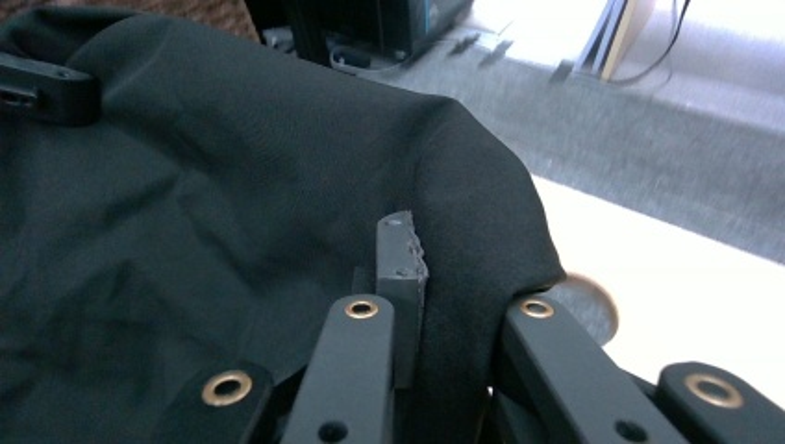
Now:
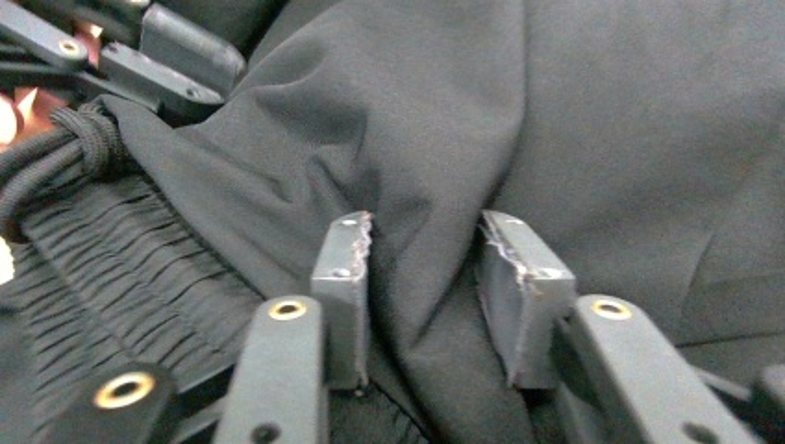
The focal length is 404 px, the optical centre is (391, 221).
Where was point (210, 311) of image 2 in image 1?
out of view
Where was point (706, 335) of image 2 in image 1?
out of view
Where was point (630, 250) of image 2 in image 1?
out of view
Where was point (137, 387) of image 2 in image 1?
on the gripper
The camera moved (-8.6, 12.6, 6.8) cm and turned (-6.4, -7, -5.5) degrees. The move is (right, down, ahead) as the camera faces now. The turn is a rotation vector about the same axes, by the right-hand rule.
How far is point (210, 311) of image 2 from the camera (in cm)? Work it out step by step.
In image 1: out of view, so can't triangulate
Depth by eye: about 10.3 cm
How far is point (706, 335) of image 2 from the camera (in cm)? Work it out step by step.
In image 1: out of view, so can't triangulate
Depth by eye: about 9.8 cm
